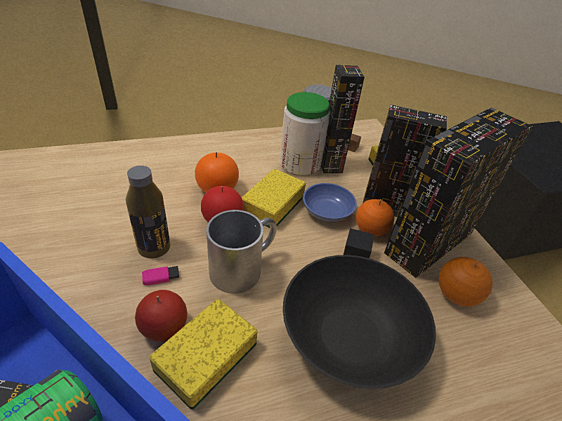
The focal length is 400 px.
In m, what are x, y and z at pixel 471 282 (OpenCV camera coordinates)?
(0.256, 0.097, 0.537)

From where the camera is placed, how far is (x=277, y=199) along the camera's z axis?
0.665m

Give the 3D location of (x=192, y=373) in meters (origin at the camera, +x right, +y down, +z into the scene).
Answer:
(-0.098, 0.180, 0.440)

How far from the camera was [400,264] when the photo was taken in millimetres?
622

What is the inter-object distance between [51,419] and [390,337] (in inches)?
15.17

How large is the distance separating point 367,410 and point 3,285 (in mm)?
442

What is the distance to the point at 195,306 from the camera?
0.542m

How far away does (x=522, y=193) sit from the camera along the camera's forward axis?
1447 millimetres

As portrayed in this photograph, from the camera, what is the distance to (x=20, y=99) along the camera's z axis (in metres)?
2.220

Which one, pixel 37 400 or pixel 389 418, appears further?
pixel 389 418

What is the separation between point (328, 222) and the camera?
0.687 metres

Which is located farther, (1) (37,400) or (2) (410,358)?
(2) (410,358)

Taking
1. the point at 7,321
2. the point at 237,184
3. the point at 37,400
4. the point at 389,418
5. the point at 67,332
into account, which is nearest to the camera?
the point at 37,400

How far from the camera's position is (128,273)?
0.575 m

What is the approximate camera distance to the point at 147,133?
2.071m

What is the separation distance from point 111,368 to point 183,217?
338 millimetres

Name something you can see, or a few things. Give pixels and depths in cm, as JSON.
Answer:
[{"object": "bowl", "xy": [329, 202], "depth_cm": 72.0}, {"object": "box", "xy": [453, 187], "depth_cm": 49.7}, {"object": "sponge", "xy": [274, 196], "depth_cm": 67.0}]

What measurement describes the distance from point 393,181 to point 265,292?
0.929 feet
